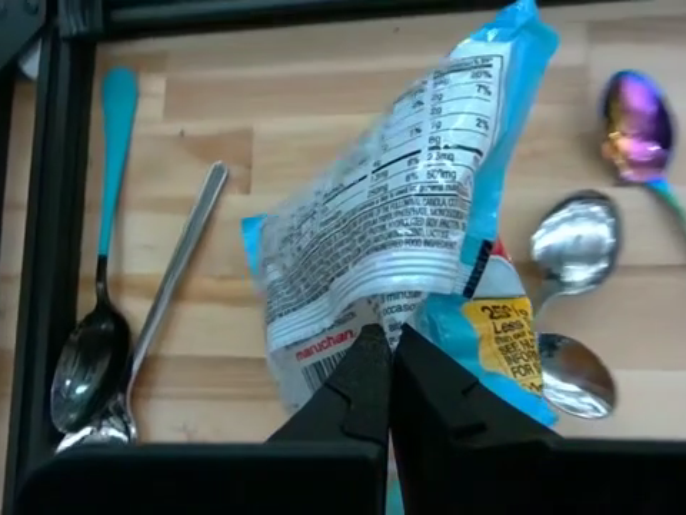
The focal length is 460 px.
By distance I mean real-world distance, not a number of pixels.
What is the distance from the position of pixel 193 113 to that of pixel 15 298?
153 millimetres

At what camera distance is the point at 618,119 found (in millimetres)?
215

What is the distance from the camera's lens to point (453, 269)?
0.339 feet

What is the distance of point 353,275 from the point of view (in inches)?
4.43

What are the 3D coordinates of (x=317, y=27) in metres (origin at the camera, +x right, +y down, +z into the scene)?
(-0.014, -0.129, 0.261)

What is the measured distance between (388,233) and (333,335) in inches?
1.13

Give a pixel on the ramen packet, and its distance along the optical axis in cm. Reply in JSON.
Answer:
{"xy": [408, 245], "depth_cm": 10.6}

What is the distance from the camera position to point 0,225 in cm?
27.6

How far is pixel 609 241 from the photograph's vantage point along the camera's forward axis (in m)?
0.220

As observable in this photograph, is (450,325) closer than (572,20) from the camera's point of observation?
Yes

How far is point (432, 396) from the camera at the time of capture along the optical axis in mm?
70

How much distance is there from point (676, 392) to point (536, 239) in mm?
96

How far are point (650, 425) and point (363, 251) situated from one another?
18.9 cm

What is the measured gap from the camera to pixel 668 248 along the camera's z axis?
22.1 cm

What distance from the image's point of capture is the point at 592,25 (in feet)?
0.780

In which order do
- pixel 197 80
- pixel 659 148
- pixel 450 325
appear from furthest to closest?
1. pixel 197 80
2. pixel 659 148
3. pixel 450 325

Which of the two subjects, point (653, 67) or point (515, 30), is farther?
point (653, 67)

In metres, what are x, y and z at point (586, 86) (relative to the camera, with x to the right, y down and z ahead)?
(0.124, -0.087, 0.235)
